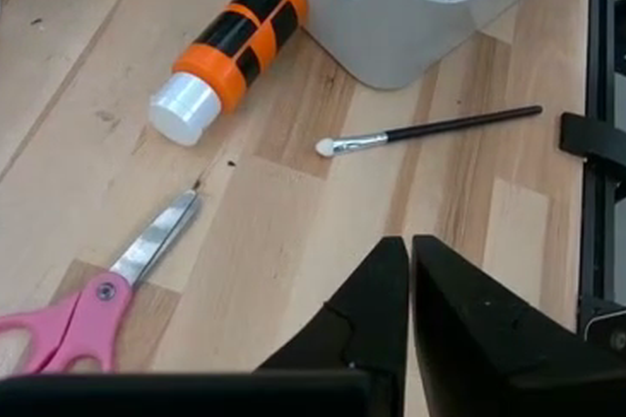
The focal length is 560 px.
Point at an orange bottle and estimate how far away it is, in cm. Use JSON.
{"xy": [218, 67], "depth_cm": 25.0}
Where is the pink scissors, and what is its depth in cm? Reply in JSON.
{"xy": [74, 327], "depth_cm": 21.0}
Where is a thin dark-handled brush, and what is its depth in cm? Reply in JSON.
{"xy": [332, 146], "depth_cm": 28.2}
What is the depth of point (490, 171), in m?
0.305
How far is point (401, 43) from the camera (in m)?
0.267
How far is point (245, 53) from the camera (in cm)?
26.0
